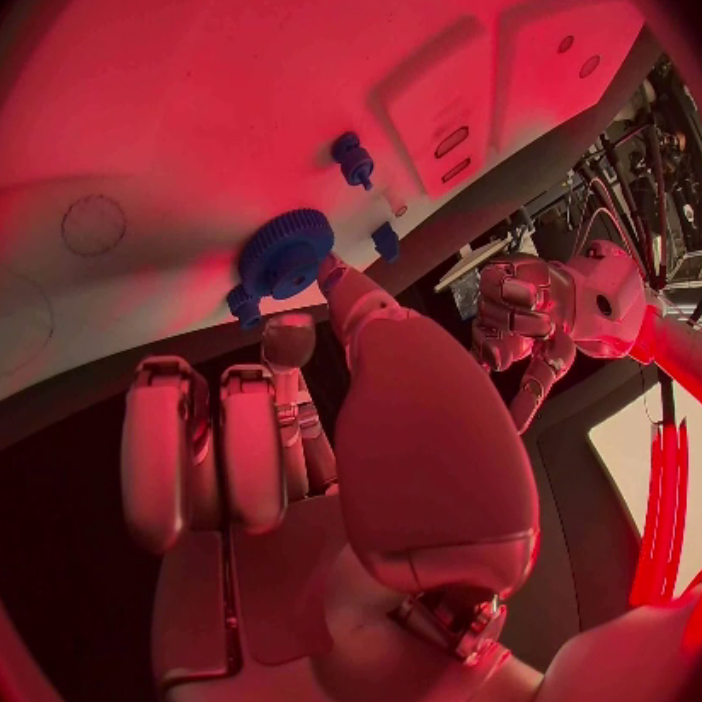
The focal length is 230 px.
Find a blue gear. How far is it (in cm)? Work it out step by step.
Location: (283, 258)
Endpoints: (243, 286), (327, 225)
Size in the image = √((327 - 243)² + (286 - 225)²) = 104 px
True size ≈ 5.5 cm
Depth = focal length × true size / size in the image = 230 × 5.5 / 104 = 12.2 cm
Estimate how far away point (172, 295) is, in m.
0.102
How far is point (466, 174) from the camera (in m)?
0.143
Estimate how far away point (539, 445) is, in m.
1.857
